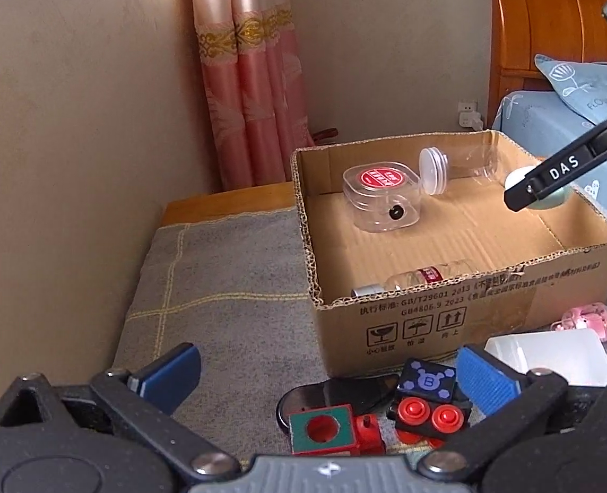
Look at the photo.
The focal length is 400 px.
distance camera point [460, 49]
I'd estimate 1.253 m.

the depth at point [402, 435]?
It's about 0.226 m away.

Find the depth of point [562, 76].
Point [562, 76] sits about 1.018 m away.

